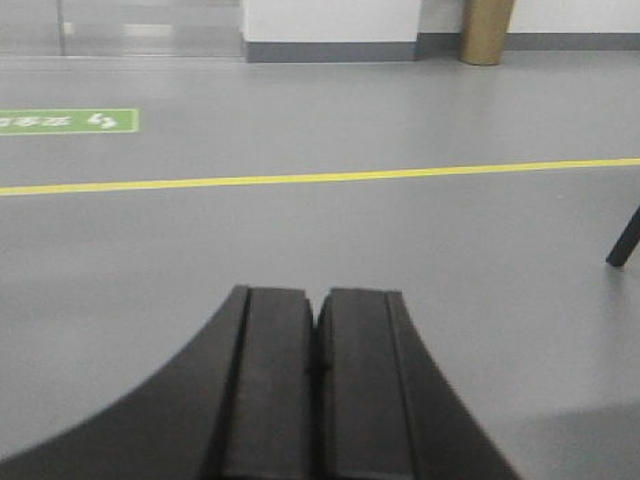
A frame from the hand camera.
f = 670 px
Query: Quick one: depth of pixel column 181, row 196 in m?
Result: Around 2.10 metres
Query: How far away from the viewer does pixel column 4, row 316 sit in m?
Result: Around 1.52 metres
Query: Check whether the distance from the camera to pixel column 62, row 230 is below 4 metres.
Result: Yes
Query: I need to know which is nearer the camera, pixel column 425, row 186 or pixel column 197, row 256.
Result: Pixel column 197, row 256
